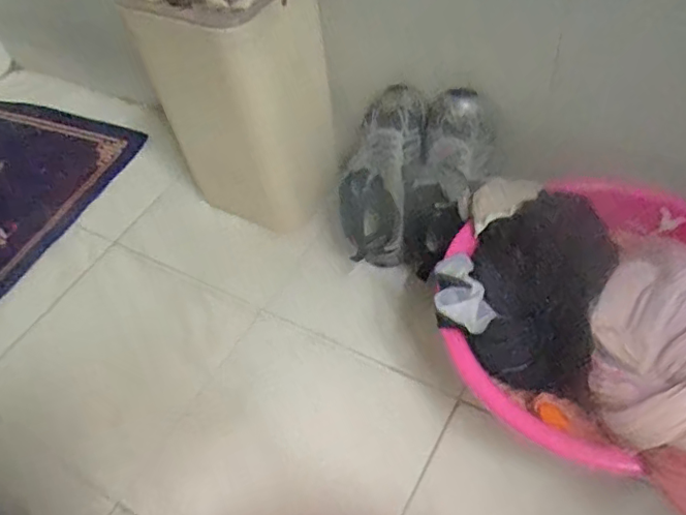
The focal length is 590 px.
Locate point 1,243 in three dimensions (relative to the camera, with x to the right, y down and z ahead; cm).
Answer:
(-55.4, -2.3, 95.7)

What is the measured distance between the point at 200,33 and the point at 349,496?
0.56m

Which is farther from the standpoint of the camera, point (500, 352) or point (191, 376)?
point (191, 376)

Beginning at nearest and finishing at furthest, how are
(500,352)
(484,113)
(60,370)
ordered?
1. (500,352)
2. (484,113)
3. (60,370)

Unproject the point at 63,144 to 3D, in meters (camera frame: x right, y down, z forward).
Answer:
(-0.529, -0.214, 1.117)

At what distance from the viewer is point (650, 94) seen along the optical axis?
2.336 feet

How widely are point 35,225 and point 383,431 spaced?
26.52 inches

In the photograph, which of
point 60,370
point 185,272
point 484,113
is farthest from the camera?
point 185,272

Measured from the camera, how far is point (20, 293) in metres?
0.92

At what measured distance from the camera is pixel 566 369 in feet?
2.02

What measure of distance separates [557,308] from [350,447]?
0.963 feet

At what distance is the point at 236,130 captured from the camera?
830mm

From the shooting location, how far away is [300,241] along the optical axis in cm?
91.8

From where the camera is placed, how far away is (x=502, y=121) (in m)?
0.76

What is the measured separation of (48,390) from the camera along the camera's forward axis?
2.655 feet

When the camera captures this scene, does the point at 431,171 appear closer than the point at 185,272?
Yes

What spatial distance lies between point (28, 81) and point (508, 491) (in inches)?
49.93

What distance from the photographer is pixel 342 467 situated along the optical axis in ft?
2.30

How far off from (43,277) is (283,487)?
1.740 feet

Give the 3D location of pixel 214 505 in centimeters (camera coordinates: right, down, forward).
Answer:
(-15.0, 28.8, 68.7)

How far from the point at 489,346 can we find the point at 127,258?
2.004ft

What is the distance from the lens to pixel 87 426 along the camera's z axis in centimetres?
76.6

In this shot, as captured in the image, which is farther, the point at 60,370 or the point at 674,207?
the point at 60,370
